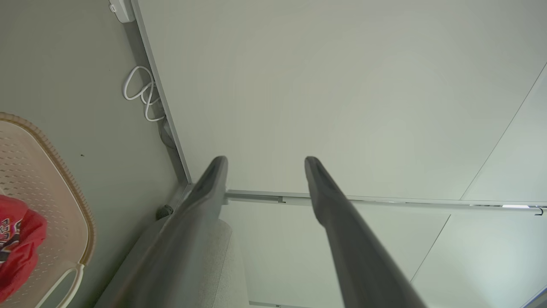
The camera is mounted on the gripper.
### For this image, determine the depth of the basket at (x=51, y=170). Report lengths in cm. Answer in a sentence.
The camera is separated from the basket at (x=51, y=170) by 31.8 centimetres.

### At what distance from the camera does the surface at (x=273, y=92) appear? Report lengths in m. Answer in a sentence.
From where the picture was taken, the surface at (x=273, y=92) is about 0.688 metres away.

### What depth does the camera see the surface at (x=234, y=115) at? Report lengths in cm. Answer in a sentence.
The depth of the surface at (x=234, y=115) is 74.5 centimetres.

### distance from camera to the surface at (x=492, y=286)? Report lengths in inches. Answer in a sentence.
The surface at (x=492, y=286) appears at a camera distance of 44.8 inches.

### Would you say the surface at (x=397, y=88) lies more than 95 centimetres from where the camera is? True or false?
False.

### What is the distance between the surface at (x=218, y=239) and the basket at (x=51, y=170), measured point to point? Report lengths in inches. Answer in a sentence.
In the real scene, the surface at (x=218, y=239) and the basket at (x=51, y=170) are separated by 17.6 inches, point to point.

